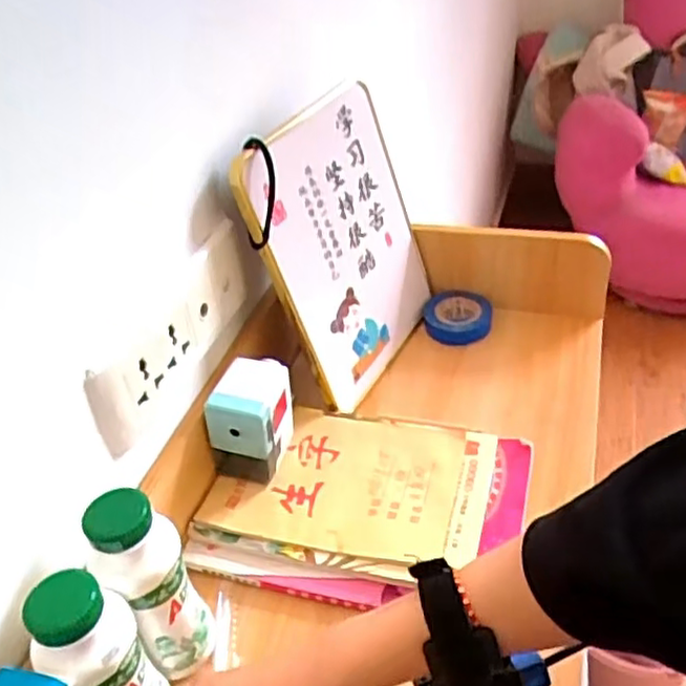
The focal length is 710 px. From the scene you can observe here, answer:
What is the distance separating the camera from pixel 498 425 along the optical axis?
0.607 metres

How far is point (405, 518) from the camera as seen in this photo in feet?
1.688

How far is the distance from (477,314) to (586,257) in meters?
0.114

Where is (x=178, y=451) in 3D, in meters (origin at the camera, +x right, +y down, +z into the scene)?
(-0.115, 0.076, 0.498)

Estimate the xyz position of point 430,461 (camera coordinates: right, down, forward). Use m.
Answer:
(0.069, 0.093, 0.557)

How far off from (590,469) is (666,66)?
180.6cm

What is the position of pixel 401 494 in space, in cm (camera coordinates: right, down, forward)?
(4.4, 11.3, 53.1)

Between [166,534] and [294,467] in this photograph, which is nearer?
[166,534]

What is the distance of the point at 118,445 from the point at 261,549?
13.6 centimetres

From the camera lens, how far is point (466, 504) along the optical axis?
0.526 m

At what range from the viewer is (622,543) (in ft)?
1.038

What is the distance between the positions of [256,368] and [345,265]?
0.422 feet

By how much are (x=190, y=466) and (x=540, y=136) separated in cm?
195.9

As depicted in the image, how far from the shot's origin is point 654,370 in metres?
1.903

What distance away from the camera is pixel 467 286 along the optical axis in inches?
28.09

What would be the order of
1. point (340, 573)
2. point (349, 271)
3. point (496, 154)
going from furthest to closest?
point (496, 154) → point (349, 271) → point (340, 573)

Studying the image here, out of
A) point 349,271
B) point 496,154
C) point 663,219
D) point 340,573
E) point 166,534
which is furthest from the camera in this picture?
point 496,154

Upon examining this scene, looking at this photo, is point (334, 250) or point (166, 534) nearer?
point (166, 534)

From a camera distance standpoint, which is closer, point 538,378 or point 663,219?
point 538,378

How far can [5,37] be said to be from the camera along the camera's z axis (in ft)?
2.005

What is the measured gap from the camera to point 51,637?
342 millimetres

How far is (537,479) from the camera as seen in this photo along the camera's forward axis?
58.8 centimetres

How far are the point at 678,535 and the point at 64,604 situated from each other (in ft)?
0.945
